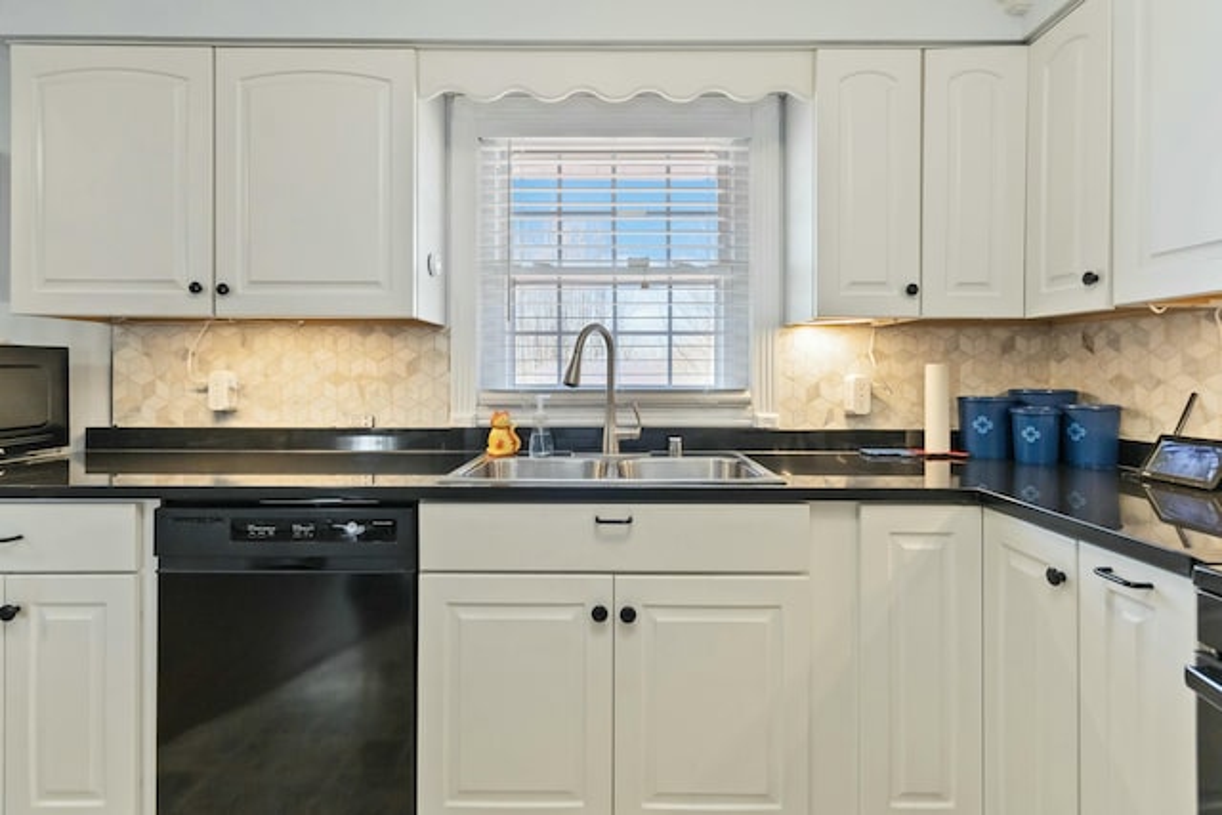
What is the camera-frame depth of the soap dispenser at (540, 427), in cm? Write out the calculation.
Edge pixels: (541, 394), (541, 457)
Actual size parallel to the image plane ~ 19.2 cm
Size in pixels = 457 - 394 = 63 px
Focal length ~ 770 px
Depth = focal length * actual size / size in pixels = 770 * 19.2 / 63 = 234.7 cm
